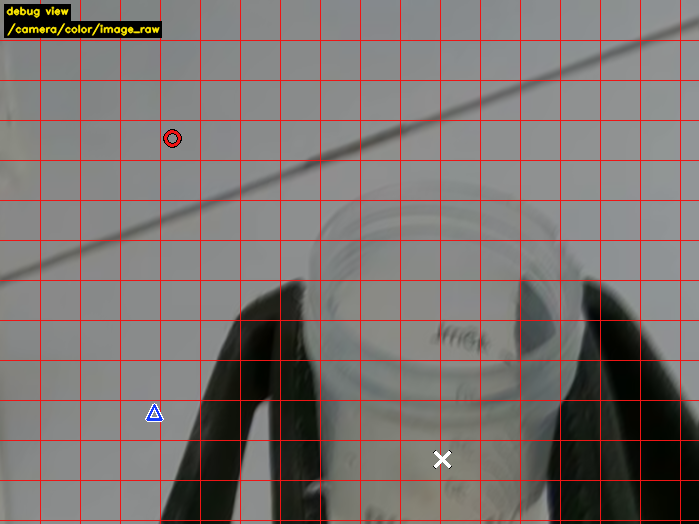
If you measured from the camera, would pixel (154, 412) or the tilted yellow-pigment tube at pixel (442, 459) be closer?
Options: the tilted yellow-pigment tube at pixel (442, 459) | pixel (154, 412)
the tilted yellow-pigment tube at pixel (442, 459)

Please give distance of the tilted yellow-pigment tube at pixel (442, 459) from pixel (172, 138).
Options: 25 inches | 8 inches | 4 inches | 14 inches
14 inches

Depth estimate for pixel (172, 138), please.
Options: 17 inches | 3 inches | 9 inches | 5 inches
17 inches

